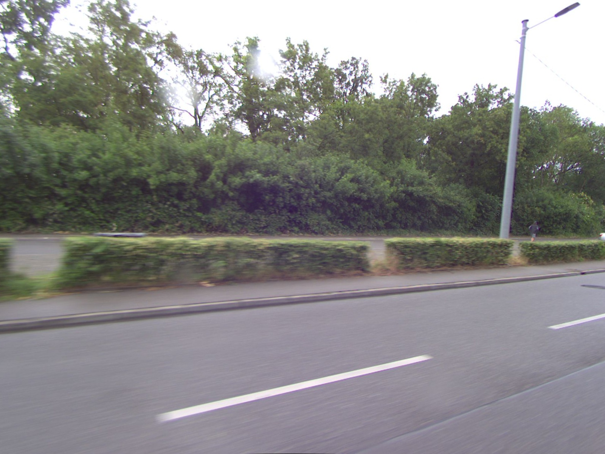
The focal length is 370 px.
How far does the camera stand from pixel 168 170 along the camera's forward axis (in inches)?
883

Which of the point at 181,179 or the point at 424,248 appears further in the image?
the point at 181,179

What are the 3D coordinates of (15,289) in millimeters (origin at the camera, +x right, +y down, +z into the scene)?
(-4745, 988, 6042)

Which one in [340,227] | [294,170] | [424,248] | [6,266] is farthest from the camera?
[340,227]

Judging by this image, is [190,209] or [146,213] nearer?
[146,213]

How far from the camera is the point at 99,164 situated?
21.0m

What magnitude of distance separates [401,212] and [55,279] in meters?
33.1

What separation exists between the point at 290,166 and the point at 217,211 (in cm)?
632

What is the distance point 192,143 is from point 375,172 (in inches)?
616

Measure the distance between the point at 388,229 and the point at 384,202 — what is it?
3.42 m

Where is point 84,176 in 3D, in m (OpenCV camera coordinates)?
(-12.36, -2.77, 20.78)

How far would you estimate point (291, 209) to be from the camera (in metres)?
28.4

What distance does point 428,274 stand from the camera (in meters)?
10.6

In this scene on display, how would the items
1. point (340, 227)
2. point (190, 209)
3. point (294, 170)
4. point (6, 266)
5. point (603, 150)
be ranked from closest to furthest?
1. point (6, 266)
2. point (190, 209)
3. point (294, 170)
4. point (340, 227)
5. point (603, 150)

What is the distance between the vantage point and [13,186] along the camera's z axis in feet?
64.0

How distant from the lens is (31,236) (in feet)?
54.6

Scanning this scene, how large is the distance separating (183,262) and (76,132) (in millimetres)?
19904

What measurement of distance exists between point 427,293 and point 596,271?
970 cm

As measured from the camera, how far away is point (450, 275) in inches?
418

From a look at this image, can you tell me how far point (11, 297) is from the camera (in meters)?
5.81

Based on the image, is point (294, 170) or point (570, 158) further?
point (570, 158)

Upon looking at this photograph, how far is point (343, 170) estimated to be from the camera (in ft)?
102

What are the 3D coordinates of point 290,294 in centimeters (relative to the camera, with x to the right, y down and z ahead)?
(-22, 125, 714)
